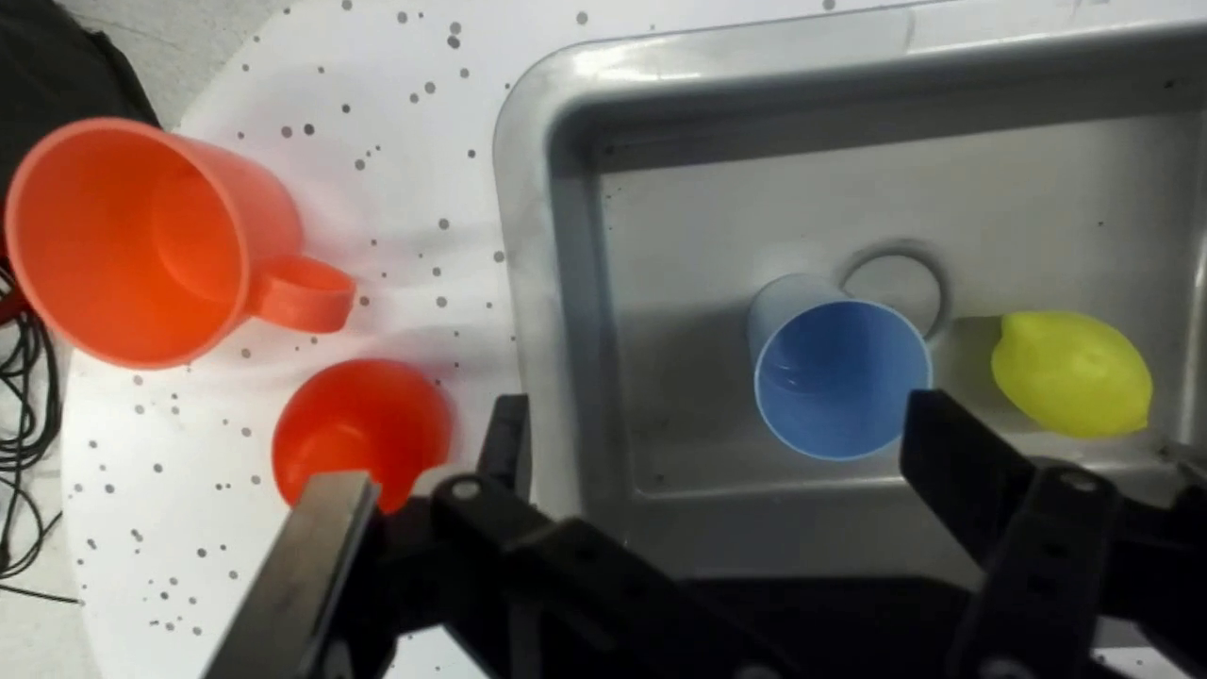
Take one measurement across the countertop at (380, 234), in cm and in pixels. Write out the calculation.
Physical size: about 11.3 cm
Edge pixels: (211, 84), (516, 355)
Size in pixels = sqrt((516 - 211)^2 + (355 - 84)^2) = 408 px
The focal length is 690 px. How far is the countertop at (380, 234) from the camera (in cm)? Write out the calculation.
Distance = focal length * physical size / size in pixels = 690 * 11.3 / 408 = 19.1 cm
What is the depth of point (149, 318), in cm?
18.4
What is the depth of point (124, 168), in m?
0.179
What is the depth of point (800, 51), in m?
0.178
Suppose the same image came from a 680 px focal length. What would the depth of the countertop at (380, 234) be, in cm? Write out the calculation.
Distance = focal length * physical size / size in pixels = 680 * 11.3 / 408 = 18.8 cm
